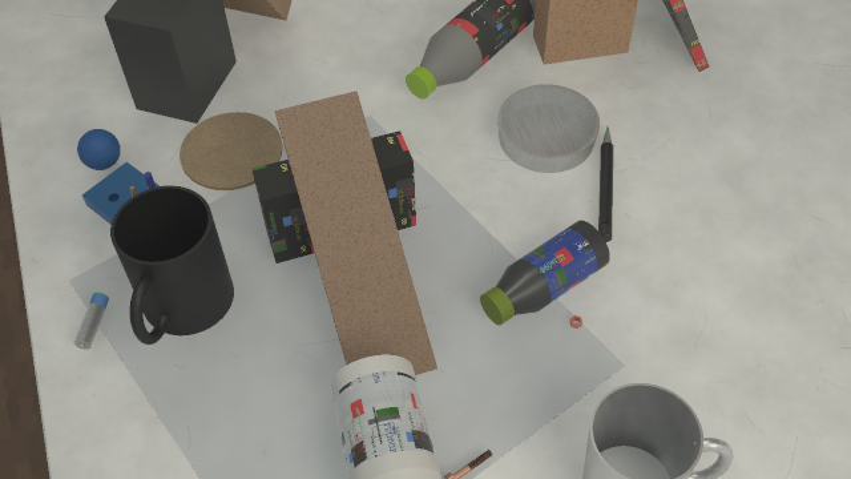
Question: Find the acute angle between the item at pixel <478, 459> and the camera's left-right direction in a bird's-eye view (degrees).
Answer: approximately 36°

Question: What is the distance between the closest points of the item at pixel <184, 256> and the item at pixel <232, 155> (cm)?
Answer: approximately 8 cm

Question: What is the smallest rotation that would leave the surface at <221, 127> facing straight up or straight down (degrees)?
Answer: approximately 0°

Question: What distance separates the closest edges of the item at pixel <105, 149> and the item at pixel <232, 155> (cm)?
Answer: approximately 6 cm

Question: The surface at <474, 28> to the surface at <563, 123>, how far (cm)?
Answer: approximately 13 cm

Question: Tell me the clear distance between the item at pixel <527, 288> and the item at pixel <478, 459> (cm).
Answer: approximately 11 cm

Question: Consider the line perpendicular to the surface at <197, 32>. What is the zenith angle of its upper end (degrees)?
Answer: approximately 90°

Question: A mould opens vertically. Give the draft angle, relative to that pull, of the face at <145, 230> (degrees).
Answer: approximately 0°

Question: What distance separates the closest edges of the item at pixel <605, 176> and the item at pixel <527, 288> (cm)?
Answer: approximately 2 cm

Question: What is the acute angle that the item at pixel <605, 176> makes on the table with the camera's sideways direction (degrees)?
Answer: approximately 83°

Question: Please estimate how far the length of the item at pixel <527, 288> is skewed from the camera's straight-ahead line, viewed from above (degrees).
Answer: approximately 54°

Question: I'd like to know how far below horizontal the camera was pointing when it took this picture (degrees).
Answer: approximately 53°

